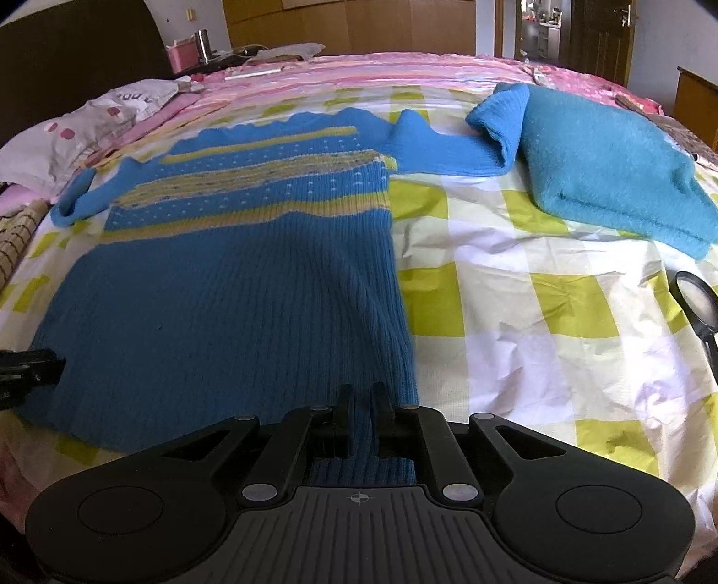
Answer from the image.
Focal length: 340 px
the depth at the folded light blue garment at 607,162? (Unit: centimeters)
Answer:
23.4 centimeters
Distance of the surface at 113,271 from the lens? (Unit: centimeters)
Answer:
25.7 centimeters
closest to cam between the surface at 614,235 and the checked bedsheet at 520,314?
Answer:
The checked bedsheet at 520,314
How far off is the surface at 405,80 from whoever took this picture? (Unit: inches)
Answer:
24.9 inches
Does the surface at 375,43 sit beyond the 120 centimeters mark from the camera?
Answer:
Yes
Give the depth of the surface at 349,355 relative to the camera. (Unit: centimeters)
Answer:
17.5 centimeters
